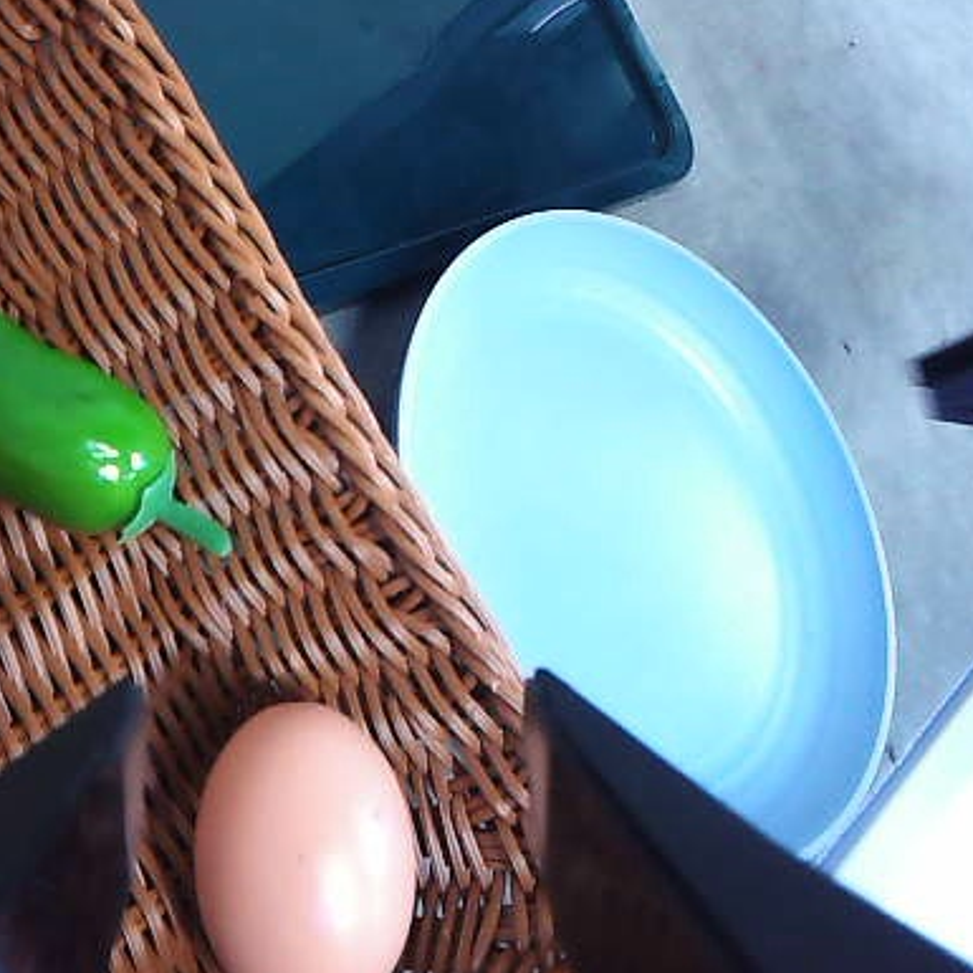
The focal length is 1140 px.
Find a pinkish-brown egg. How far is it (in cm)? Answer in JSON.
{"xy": [304, 832], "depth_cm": 22.1}
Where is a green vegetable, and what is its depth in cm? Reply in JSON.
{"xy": [29, 418], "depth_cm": 22.3}
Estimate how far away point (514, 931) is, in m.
0.236
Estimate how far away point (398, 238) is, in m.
0.352
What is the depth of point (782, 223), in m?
0.485
